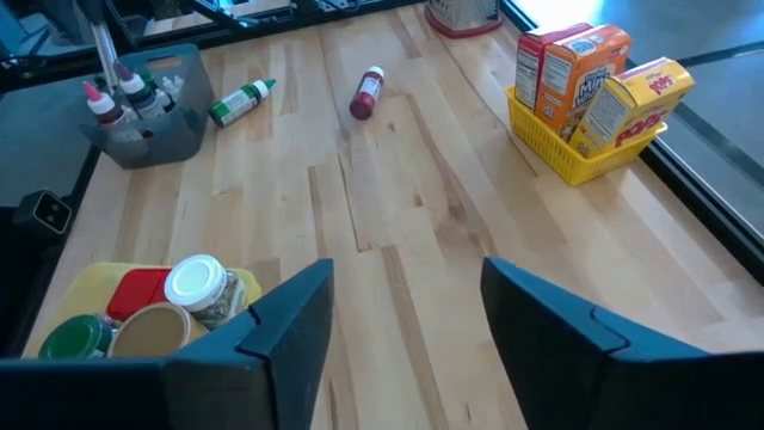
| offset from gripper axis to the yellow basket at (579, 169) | right: 208 millimeters, down: 50 millimeters |
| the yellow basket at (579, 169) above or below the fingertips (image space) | above |
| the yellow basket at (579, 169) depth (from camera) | 423 millimeters |
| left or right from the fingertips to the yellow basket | right |
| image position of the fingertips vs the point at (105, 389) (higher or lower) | higher |
